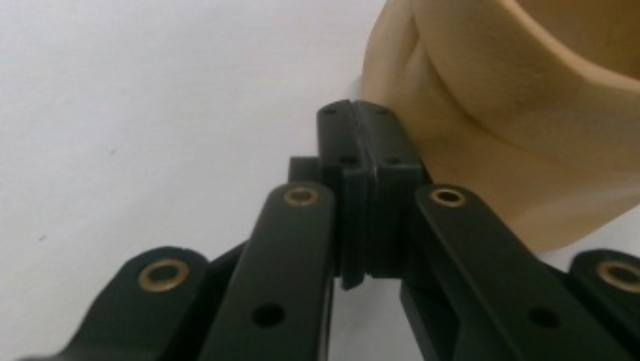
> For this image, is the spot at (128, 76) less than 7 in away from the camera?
Yes
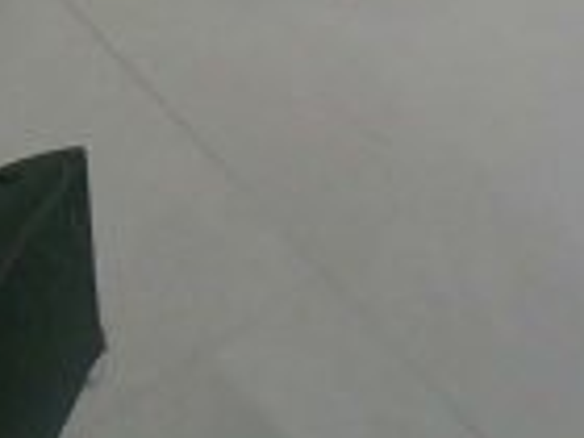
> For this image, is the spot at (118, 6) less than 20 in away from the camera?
Yes
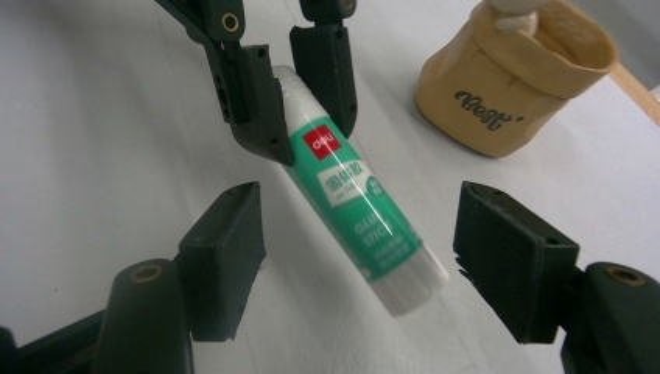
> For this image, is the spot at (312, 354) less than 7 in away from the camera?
Yes
